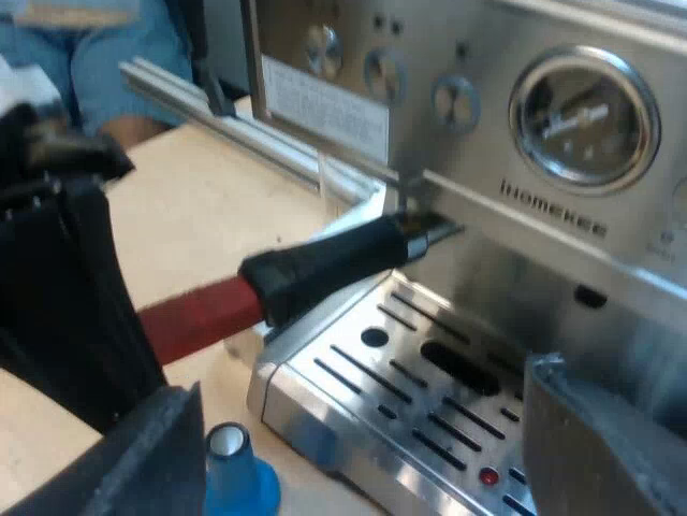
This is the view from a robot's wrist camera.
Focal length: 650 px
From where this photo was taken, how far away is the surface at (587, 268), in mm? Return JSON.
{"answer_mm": 222}
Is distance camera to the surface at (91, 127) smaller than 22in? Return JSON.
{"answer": false}
